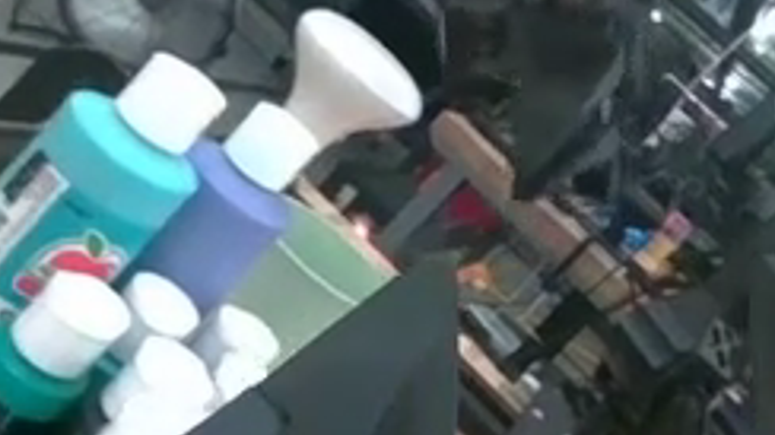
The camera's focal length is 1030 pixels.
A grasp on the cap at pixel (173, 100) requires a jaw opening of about 1.1 inches.
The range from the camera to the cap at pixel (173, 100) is 13.0 inches.
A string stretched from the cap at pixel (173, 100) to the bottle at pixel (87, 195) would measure 1.6 inches.
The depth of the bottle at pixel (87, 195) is 12.5 inches.
